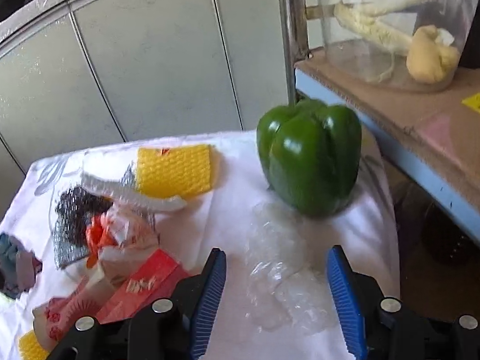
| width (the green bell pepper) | 79 millimeters |
